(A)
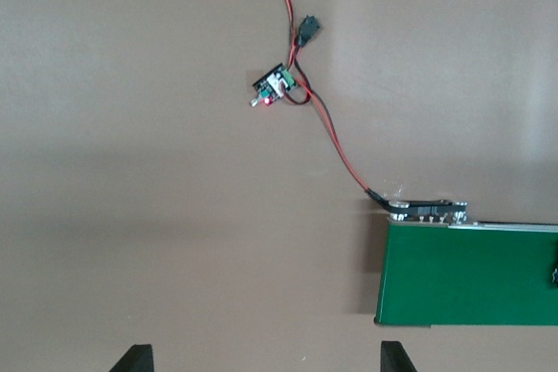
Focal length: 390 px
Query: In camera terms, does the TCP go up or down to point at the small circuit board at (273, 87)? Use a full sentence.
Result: To point right at the small circuit board at (273, 87), the image-frame shift for the gripper is up.
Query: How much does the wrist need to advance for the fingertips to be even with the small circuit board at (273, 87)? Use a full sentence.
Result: Along the gripper's pointing direction, the small circuit board at (273, 87) lies ahead of the fingertips by 36.5 cm.
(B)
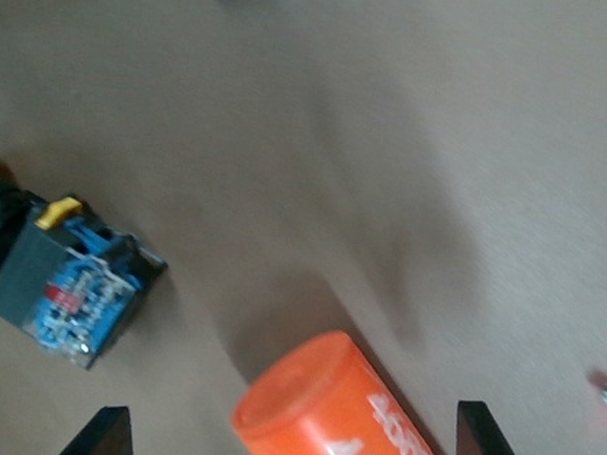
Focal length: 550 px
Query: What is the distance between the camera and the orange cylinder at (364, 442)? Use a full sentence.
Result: The orange cylinder at (364, 442) is at a depth of 16.0 cm.
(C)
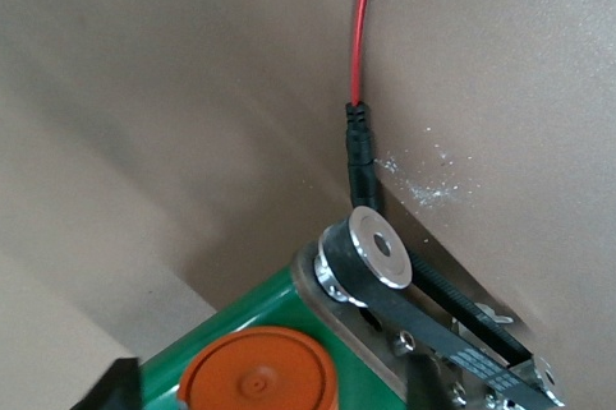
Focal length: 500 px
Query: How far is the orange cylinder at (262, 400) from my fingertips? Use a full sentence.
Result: Distance from the claw tips to the orange cylinder at (262, 400) is estimated at 1.4 cm.
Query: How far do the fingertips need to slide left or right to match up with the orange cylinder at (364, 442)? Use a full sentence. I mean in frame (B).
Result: Measured left/right from the fingertips, the orange cylinder at (364, 442) sits 1.9 cm to the right.
